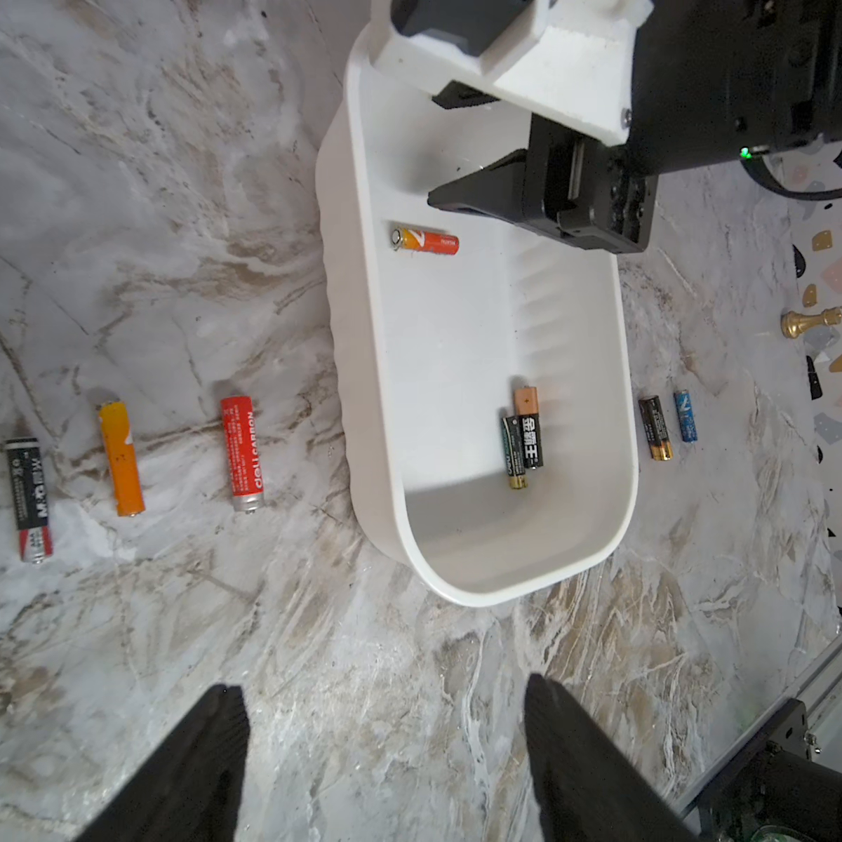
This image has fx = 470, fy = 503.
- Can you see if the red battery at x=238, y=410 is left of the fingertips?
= Yes.
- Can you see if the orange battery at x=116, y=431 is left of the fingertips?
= Yes.
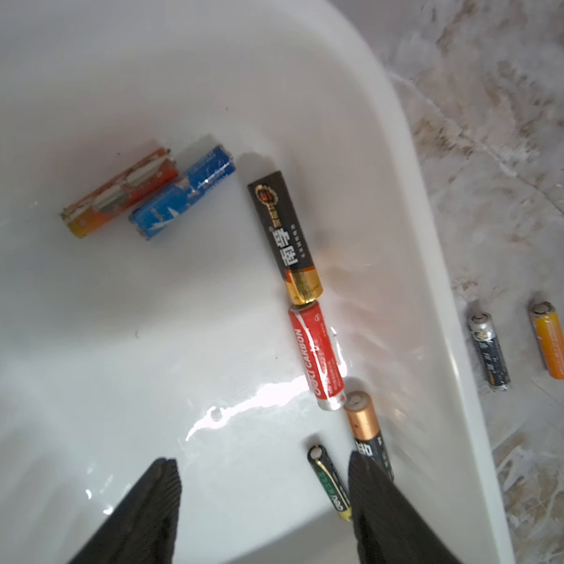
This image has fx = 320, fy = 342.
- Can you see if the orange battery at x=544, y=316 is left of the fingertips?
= No.
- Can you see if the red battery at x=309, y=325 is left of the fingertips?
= No.
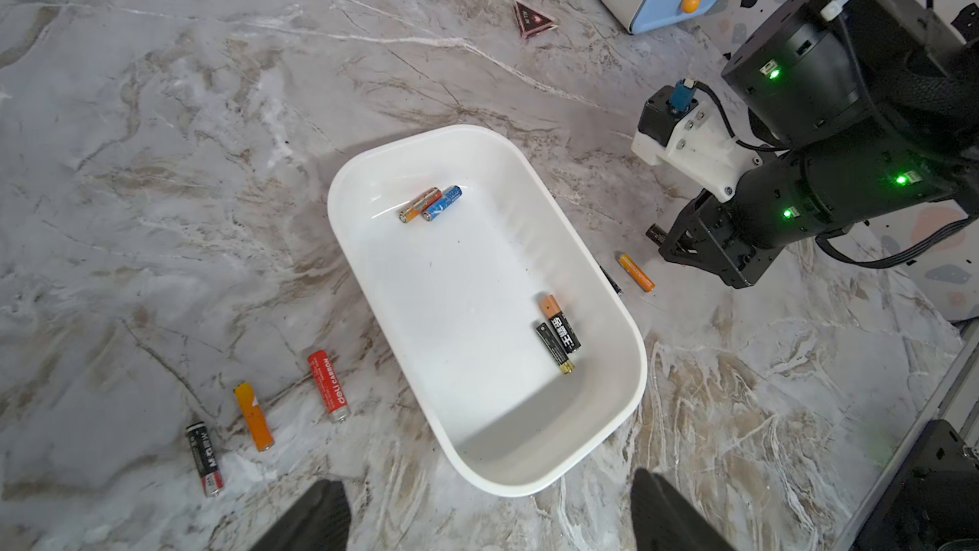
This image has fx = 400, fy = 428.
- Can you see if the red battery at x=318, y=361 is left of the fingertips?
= Yes.
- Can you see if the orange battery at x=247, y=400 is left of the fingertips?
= Yes.
